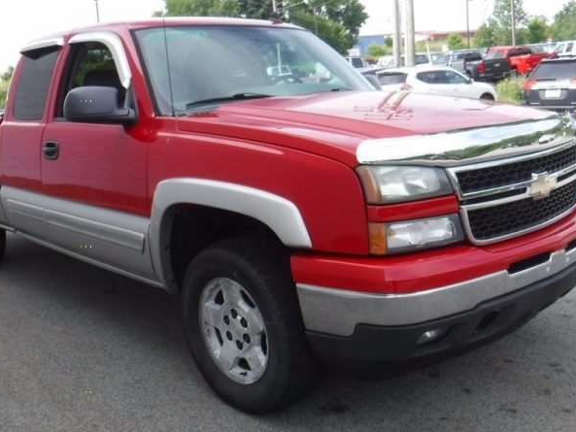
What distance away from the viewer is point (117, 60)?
3800 mm

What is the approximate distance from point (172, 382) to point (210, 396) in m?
0.28

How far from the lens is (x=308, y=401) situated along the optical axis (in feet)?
11.0

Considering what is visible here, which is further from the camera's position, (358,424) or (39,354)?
(39,354)

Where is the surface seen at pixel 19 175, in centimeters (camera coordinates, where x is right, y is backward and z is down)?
(-184, -471, -28)

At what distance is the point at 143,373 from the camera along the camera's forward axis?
3770 mm

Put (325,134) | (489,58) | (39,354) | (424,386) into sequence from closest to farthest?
(325,134)
(424,386)
(39,354)
(489,58)

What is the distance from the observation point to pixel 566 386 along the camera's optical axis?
3364 mm

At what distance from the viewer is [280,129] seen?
291cm

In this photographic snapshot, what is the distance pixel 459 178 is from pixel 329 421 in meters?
1.27

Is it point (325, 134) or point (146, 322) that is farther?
point (146, 322)

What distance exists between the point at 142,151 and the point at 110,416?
1.30 metres

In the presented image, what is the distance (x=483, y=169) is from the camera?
9.08 feet

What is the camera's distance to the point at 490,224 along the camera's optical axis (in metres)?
2.81

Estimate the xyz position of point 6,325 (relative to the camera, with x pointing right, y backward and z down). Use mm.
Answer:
(-1868, -4573, 728)

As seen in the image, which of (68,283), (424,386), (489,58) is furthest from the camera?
(489,58)

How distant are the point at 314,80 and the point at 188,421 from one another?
6.86 feet

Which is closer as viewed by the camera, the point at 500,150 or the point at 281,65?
the point at 500,150

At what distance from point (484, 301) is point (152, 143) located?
175 centimetres

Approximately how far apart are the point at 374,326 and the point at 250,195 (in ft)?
2.46

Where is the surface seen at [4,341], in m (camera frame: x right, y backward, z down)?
(-1.77, -4.30, 0.78)

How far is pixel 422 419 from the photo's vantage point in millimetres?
3138

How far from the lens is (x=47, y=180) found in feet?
14.3
